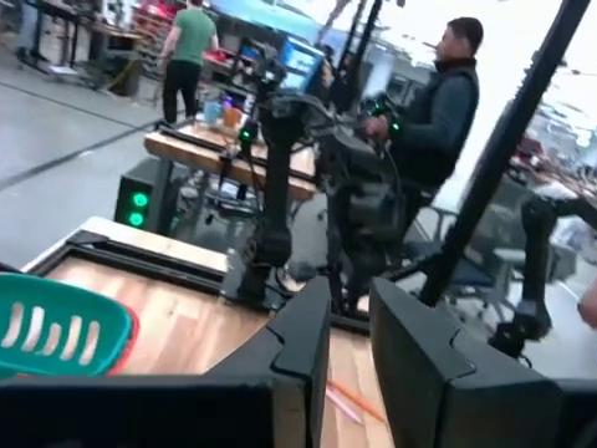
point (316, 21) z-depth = 4306 mm
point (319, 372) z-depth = 77 mm
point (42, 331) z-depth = 591 mm
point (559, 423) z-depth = 34 mm
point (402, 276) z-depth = 829 mm
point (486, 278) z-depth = 2528 mm
